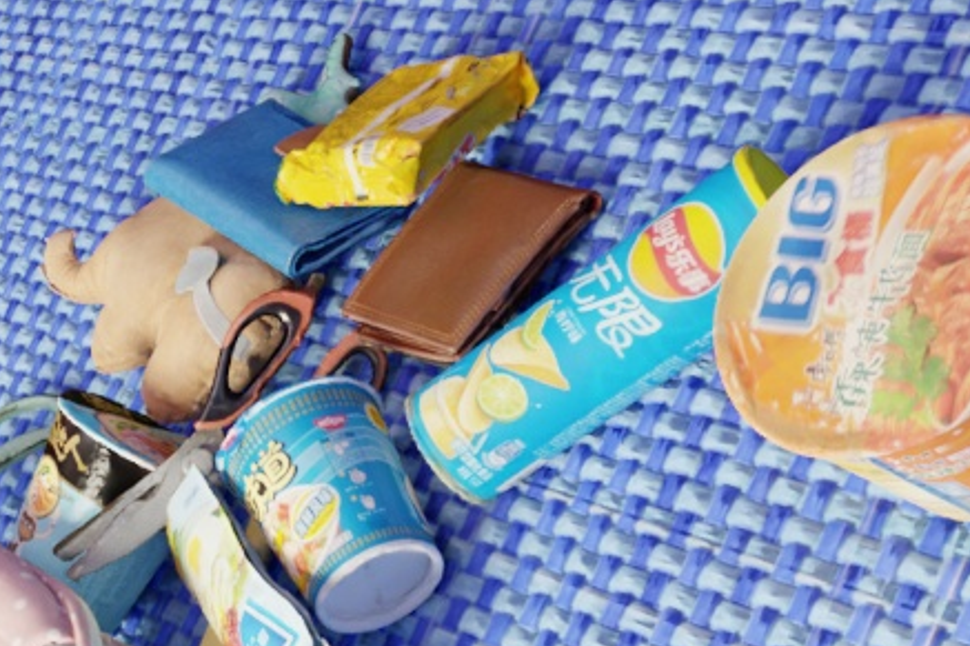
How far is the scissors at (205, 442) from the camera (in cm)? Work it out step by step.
Edges: (59, 563), (383, 344)
True span parallel to the image plane: about 21.6 cm
Span in the image = sqrt((383 - 59)^2 + (563 - 344)^2) = 391 px
Focal length: about 2040 px
Distance from the camera = focal length * true span / span in the image = 2040 * 21.6 / 391 = 112.7 cm
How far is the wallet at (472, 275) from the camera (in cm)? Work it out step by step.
Edges: (537, 178), (387, 348)
True span parallel to the image plane: about 12.1 cm
Span in the image = sqrt((537 - 387)^2 + (348 - 178)^2) = 227 px
Distance from the camera = focal length * true span / span in the image = 2040 * 12.1 / 227 = 108.7 cm
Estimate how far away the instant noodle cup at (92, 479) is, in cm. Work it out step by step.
Edges: (172, 429), (104, 631)
True span parallel to the image plane: about 12.5 cm
Span in the image = sqrt((172 - 104)^2 + (631 - 429)^2) = 213 px
Distance from the camera = focal length * true span / span in the image = 2040 * 12.5 / 213 = 119.7 cm
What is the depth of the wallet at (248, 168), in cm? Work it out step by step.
Edges: (142, 175), (405, 216)
True span parallel to the image plane: about 15.6 cm
Span in the image = sqrt((405 - 142)^2 + (216 - 175)^2) = 266 px
Distance from the camera = focal length * true span / span in the image = 2040 * 15.6 / 266 = 119.6 cm
